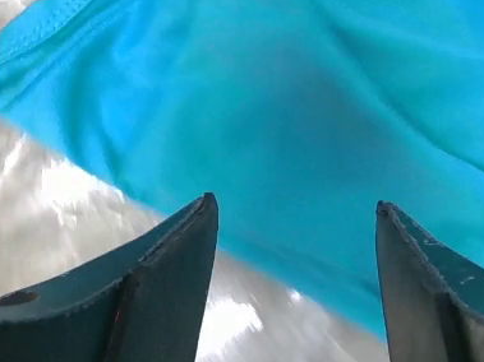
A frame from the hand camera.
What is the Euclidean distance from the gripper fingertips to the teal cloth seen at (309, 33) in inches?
4
